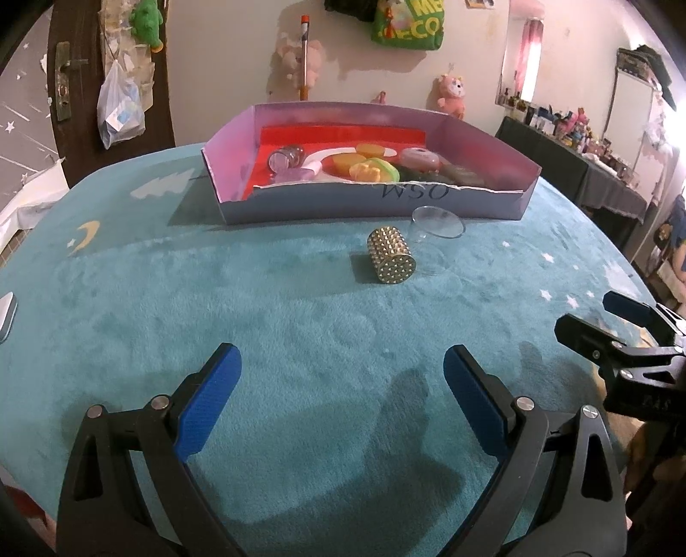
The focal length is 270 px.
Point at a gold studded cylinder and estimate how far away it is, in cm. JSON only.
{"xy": [394, 264], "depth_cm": 15.7}
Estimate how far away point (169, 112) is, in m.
0.940
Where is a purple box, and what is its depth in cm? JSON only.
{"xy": [510, 177], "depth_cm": 25.3}
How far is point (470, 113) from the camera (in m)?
1.148
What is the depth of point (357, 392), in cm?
11.5
